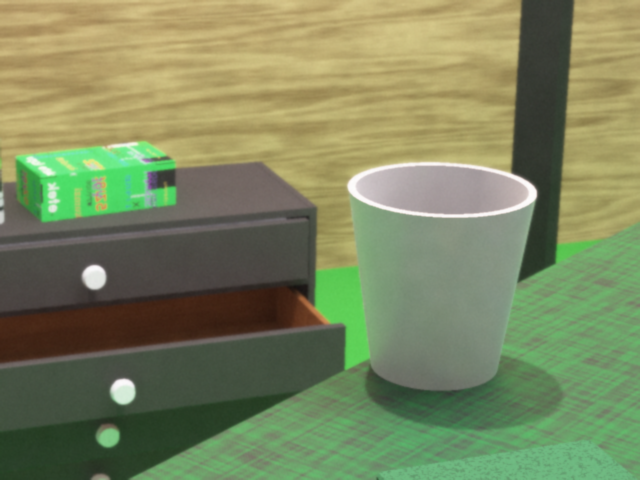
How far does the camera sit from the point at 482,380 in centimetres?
71.8

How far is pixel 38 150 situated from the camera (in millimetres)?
2851

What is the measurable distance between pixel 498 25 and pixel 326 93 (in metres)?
0.380

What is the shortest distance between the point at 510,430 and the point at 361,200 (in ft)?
0.391

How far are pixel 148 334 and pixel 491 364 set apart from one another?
134.1cm

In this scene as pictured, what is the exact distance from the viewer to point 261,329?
2054 mm

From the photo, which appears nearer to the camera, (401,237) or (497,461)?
(497,461)

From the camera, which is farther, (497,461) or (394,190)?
(394,190)

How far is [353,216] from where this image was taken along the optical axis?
707 mm

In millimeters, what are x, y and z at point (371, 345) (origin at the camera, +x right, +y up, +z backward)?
(24, -49, -725)

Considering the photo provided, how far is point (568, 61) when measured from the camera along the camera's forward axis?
220.9 centimetres

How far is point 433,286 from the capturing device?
687 mm

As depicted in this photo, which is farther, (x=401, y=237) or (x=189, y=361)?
(x=189, y=361)

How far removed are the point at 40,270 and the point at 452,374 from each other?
1208mm

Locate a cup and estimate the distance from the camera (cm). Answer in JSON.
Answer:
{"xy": [438, 268], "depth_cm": 68.2}

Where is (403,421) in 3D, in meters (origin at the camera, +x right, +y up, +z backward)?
(0.036, -0.079, -0.679)

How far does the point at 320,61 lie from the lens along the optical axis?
9.824ft

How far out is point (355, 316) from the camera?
289.2 cm
